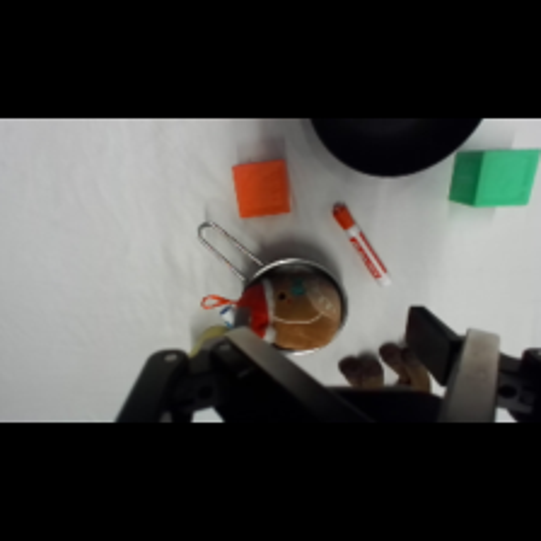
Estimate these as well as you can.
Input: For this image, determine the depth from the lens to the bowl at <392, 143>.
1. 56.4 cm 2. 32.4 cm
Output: 2
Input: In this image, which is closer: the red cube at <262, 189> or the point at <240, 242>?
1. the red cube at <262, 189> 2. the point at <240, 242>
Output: 1
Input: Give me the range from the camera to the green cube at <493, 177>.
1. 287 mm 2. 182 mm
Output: 1
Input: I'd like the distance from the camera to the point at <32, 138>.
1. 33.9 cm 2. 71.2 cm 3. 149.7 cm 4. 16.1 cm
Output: 1
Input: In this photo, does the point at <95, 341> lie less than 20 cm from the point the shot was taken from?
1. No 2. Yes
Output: 1
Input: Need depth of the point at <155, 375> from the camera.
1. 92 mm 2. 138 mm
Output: 1
